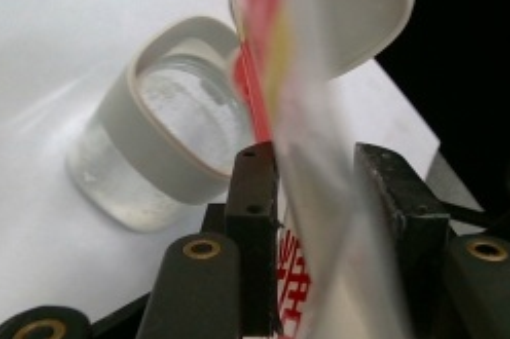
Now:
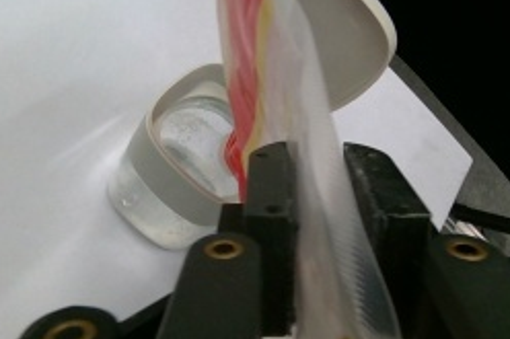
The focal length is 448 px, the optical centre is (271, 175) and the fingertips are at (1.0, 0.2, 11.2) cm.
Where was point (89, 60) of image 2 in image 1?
[41, 12]
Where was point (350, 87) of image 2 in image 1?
[352, 54]
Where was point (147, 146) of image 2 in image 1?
[127, 108]
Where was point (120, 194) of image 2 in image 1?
[83, 167]
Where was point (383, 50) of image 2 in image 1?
[400, 4]
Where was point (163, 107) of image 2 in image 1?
[146, 63]
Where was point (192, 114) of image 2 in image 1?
[168, 77]
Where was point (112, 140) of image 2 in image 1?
[71, 106]
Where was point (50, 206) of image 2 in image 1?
out of view
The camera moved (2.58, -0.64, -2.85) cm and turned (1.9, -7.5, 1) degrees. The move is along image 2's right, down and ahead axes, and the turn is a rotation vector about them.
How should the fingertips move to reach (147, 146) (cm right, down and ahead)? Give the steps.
In image 1: (127, 108)
Lens distortion: small
With the camera's turn undone = (127, 108) rotated by (-1.9, 7.5, -1) degrees = (189, 127)
Shift in x = 189 − 147 = 42 px
Pixels from centre = 189 − 271 = -82 px
Depth = (focal length × move right − pixels from centre × move ahead) ÷ shift = (448 × 2.58 − (-82) × (-2.85)) ÷ 42 = (1155.84 − 233.7) ÷ 42 = 922.14 ÷ 42 = 22.0 cm
Right of the camera = (x − centre x) × depth ÷ focal length = (147 − 271) × 22.0 ÷ 448 = -6.1 cm
Down from the camera = (y − centre y) × depth ÷ focal length = (146 − 175) × 22.0 ÷ 448 = -1.4 cm
Offset = (right, down, depth) − fingertips = (-6.1, -1.4, 22.0) − (1.0, 0.2, 11.2) = (-7.1, -1.6, 10.8) cm
Between the fingers? no
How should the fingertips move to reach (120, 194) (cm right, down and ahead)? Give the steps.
In image 1: (83, 167)
Lens distortion: small
With the camera's turn undone = (83, 167) rotated by (-1.9, 7.5, -1) degrees = (149, 185)
Shift in x = 149 − 120 = 29 px
Pixels from centre = 149 − 271 = -122 px
Depth = (focal length × move right − pixels from centre × move ahead) ÷ shift = (448 × 2.58 − (-122) × (-2.85)) ÷ 29 = (1155.84 − 347.7) ÷ 29 = 808.14 ÷ 29 = 27.9 cm
Right of the camera = (x − centre x) × depth ÷ focal length = (120 − 271) × 27.9 ÷ 448 = -9.4 cm
Down from the camera = (y − centre y) × depth ÷ focal length = (194 − 175) × 27.9 ÷ 448 = 1.2 cm
Offset = (right, down, depth) − fingertips = (-9.4, 1.2, 27.9) − (1.0, 0.2, 11.2) = (-10.4, 1.0, 16.7) cm
Between the fingers? no
